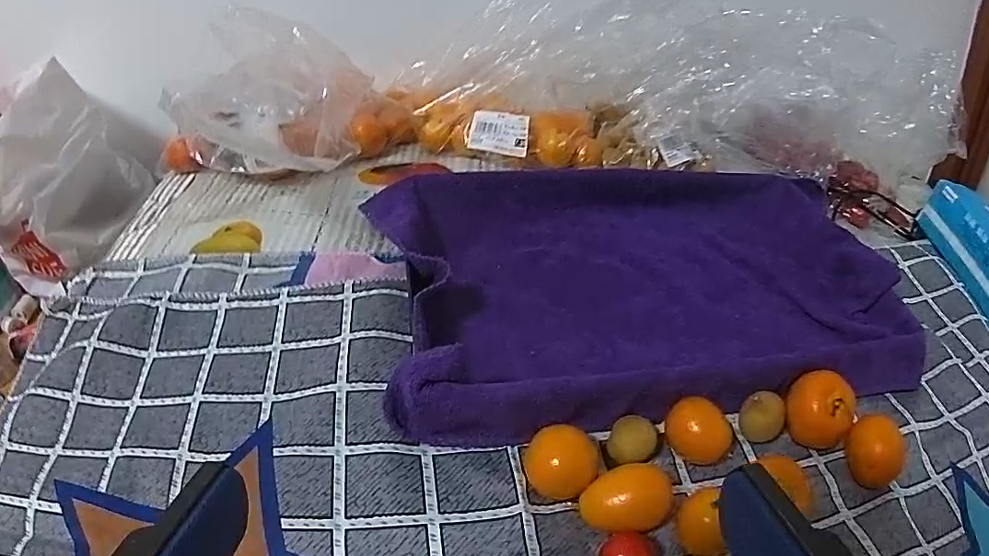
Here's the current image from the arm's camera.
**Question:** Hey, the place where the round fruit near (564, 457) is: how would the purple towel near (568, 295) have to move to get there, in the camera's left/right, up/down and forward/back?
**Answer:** 1.8 cm to the left, then 7.4 cm down, then 11.4 cm back

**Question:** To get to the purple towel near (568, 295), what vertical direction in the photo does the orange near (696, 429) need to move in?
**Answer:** up

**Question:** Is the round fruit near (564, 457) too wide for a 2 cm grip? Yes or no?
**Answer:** yes

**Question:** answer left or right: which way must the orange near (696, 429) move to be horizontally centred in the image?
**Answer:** left

